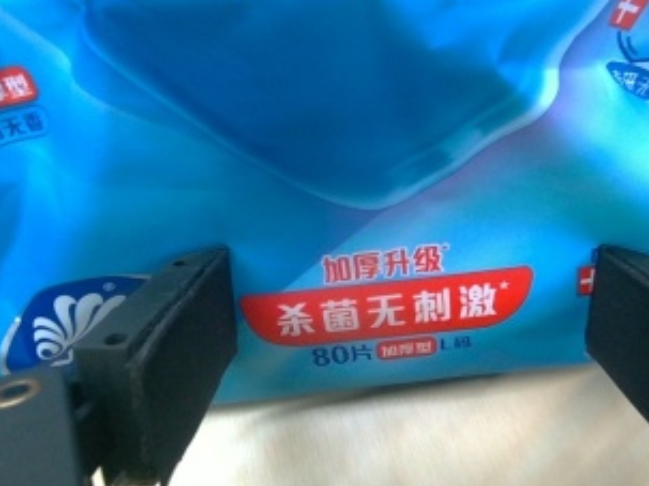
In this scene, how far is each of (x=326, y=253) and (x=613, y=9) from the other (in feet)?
0.22

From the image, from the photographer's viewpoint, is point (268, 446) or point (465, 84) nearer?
point (465, 84)

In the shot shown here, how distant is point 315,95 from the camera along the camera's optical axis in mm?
78

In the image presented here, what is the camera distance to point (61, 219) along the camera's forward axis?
0.09 m

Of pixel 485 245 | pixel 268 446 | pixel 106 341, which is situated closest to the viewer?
pixel 106 341

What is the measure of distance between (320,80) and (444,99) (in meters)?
0.02

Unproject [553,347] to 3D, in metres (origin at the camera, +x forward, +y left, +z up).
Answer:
(0.095, -0.049, -0.022)

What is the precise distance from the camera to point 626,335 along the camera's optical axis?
0.08 metres

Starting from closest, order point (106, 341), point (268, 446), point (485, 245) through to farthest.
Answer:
1. point (106, 341)
2. point (485, 245)
3. point (268, 446)

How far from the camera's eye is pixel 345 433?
0.12 metres

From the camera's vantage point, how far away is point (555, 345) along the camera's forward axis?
95 mm

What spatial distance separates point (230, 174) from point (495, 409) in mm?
87

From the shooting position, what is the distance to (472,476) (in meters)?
0.11

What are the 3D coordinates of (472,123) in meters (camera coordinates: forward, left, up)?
(0.079, -0.026, 0.021)

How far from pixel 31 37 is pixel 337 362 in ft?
0.26

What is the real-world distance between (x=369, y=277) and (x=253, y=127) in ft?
0.12

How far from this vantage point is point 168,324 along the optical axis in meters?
0.07

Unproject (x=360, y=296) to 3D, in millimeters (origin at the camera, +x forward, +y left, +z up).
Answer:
(92, -7, -11)

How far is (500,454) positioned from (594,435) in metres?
0.02

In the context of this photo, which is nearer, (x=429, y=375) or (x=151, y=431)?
(x=151, y=431)

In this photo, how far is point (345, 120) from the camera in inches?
3.14

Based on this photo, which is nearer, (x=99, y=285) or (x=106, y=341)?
(x=106, y=341)

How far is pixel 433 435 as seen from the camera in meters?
0.11
